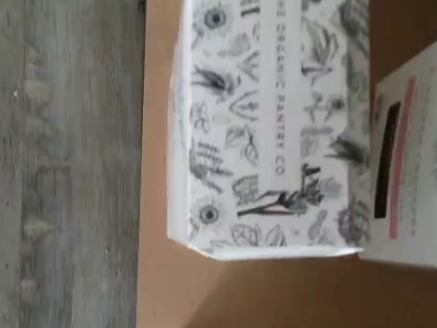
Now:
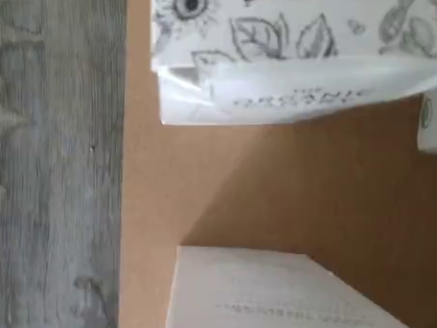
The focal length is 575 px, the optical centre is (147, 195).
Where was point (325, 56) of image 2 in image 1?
[280, 245]
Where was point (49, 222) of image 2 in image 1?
[71, 310]
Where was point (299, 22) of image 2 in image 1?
[266, 228]
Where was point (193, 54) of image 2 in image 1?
[211, 242]
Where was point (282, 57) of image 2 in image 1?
[258, 245]
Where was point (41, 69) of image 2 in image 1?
[68, 187]
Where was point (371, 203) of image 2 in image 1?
[325, 299]
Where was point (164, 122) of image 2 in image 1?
[169, 236]
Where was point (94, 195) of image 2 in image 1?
[108, 287]
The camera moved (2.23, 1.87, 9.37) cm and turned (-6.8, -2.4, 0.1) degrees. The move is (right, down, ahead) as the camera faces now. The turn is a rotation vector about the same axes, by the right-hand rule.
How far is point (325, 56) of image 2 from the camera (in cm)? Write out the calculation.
Match in image 1: (280, 245)
Lens distortion: small
Corrected for the turn = (280, 245) rotated by (6.8, 2.4, -0.1) degrees = (305, 177)
Parallax in y = 177 − 56 = 121 px
Pixels from centre = 177 − 195 = -18 px
Depth = (focal length × move down − pixels from centre × move ahead) / parallax = (575 × 1.87 − (-18) × 9.37) / 121 = (1075.25 − (-168.66)) / 121 = 1243.91 / 121 = 10.3 cm
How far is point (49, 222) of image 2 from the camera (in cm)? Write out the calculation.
Match in image 1: (71, 310)
Lens distortion: small
Corrected for the turn = (71, 310) rotated by (6.8, 2.4, -0.1) degrees = (97, 240)
Parallax in x = 97 − 49 = 48 px
Pixels from centre = 97 − 147 = -50 px
Depth = (focal length × move right − pixels from centre × move ahead) / parallax = (575 × 2.23 − (-50) × 9.37) / 48 = (1282.25 − (-468.5)) / 48 = 1750.75 / 48 = 36.5 cm
